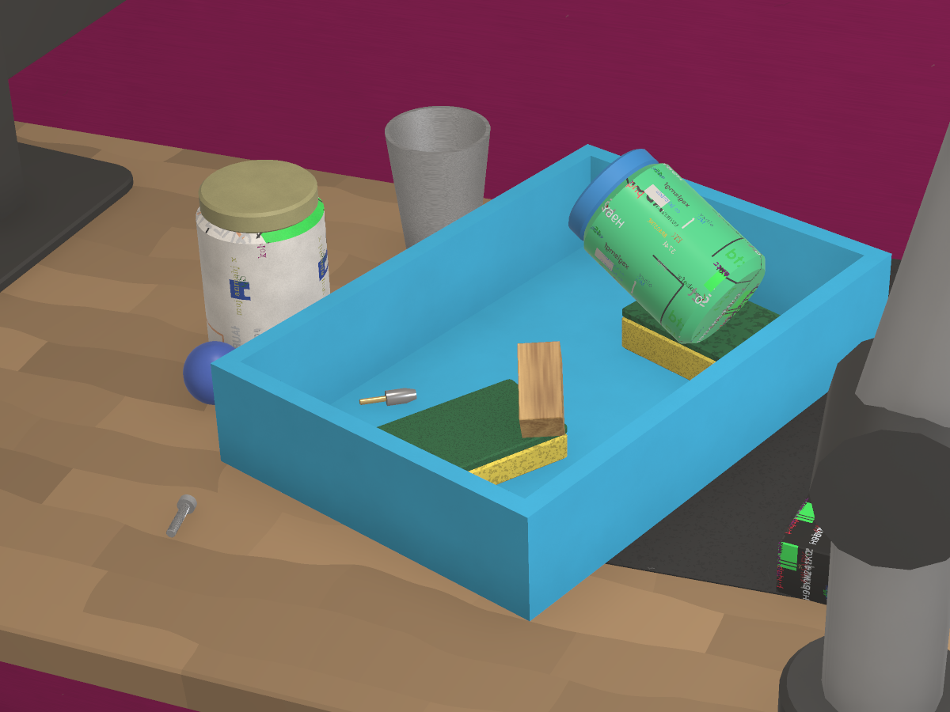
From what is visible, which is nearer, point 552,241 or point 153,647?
point 153,647

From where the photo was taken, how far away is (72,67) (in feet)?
7.036

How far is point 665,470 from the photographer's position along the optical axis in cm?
140.3

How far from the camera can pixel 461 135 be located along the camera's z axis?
1.697m

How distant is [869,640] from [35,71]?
1234mm

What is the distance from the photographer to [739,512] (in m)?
1.425

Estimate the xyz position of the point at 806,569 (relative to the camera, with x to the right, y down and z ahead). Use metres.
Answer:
(0.193, 0.124, 1.338)

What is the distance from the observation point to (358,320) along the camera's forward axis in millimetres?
1527

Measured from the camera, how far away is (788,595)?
1.355 m

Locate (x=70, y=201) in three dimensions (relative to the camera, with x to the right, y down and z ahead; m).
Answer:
(-0.311, -0.119, 1.772)

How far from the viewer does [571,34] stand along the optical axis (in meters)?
1.929

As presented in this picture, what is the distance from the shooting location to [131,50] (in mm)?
2109

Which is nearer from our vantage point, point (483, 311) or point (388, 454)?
point (388, 454)

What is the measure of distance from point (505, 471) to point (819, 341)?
228mm

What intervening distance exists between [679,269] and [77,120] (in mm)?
880

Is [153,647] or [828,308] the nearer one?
[153,647]

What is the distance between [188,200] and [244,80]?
318 mm
